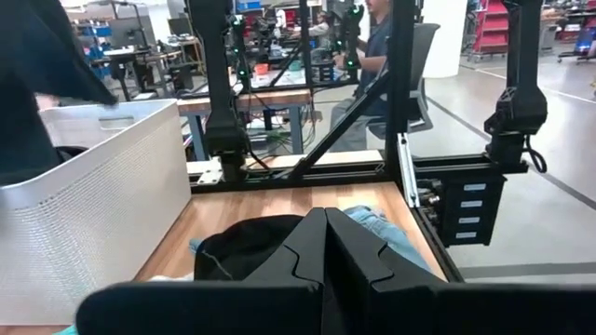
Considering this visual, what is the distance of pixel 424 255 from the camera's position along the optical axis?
465 millimetres

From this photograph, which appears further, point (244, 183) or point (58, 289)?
point (244, 183)

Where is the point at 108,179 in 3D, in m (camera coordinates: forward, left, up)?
(0.406, 0.260, -0.012)

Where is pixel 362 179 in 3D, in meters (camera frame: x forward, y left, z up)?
(0.690, -0.143, -0.020)

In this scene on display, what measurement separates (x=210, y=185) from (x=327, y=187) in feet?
0.899

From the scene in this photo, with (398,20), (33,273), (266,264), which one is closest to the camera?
(266,264)

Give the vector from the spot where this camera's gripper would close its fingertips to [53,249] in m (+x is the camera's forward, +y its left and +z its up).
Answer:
(0.227, 0.288, -0.071)

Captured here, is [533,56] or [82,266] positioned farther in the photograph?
[533,56]

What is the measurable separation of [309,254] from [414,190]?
1.898 ft

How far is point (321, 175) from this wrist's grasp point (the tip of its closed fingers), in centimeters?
59.8

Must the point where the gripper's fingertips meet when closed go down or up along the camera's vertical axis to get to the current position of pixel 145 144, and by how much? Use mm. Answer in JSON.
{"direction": "up", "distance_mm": 62}

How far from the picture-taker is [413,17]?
546 millimetres

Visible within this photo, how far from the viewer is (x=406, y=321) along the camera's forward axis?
0.046 metres

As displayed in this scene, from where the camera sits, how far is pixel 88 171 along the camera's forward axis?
36.8cm

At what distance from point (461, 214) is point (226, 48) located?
63.6 centimetres

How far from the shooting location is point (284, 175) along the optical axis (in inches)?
27.87

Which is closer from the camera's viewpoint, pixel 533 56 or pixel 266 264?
pixel 266 264

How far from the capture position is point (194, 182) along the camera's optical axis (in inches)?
28.64

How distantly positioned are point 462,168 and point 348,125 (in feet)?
0.910

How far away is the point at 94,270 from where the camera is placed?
0.383 m

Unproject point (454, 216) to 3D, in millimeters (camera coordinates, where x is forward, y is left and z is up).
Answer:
(703, -363, -108)

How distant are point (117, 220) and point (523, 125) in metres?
0.768

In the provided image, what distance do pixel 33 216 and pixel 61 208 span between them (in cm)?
2.5

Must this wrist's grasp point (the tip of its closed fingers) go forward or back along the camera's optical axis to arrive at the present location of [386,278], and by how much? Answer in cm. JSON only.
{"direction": "back", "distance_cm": 5.1}

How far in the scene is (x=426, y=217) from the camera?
55.5 centimetres

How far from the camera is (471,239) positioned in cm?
72.1

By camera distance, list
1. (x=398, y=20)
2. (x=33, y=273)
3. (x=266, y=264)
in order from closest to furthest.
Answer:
(x=266, y=264)
(x=33, y=273)
(x=398, y=20)
